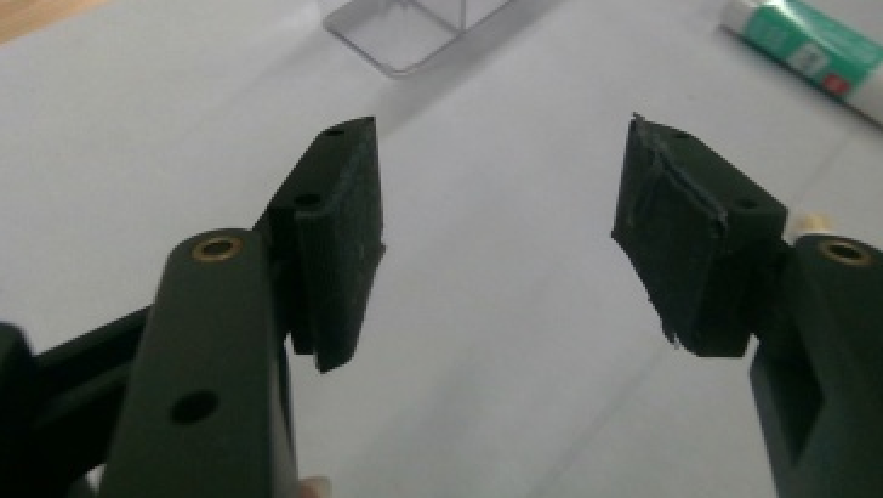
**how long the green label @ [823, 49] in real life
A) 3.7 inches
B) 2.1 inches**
B

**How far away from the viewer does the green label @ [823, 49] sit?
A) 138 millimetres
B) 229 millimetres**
B

